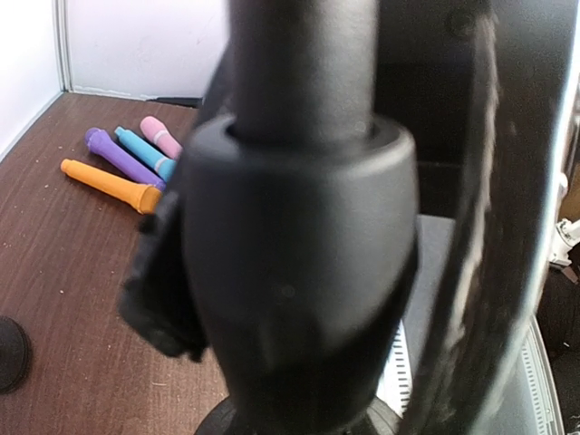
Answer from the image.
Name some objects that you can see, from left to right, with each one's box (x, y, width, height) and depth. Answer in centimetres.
- orange marker: [61, 160, 100, 54], 44.1 cm
- purple marker: [84, 128, 82, 62], 48.3 cm

